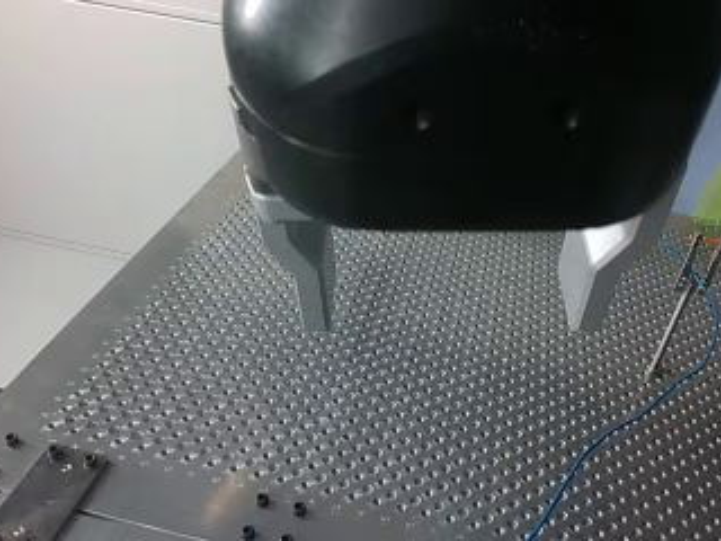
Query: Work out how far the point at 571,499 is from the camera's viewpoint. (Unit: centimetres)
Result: 57.0 centimetres
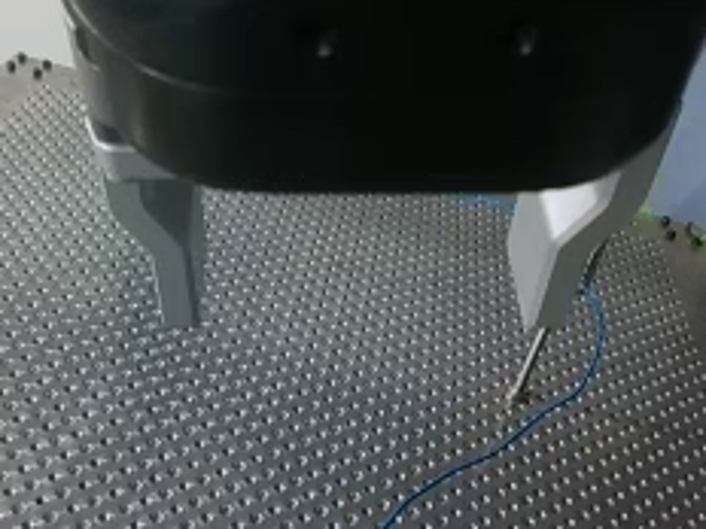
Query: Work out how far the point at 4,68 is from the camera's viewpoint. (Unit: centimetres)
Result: 103.8 centimetres
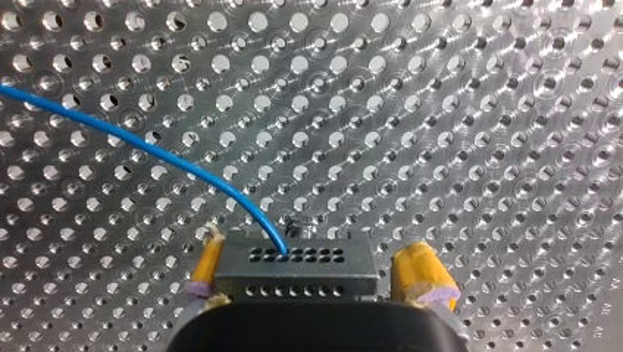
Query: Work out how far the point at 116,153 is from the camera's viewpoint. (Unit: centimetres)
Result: 23.6 centimetres
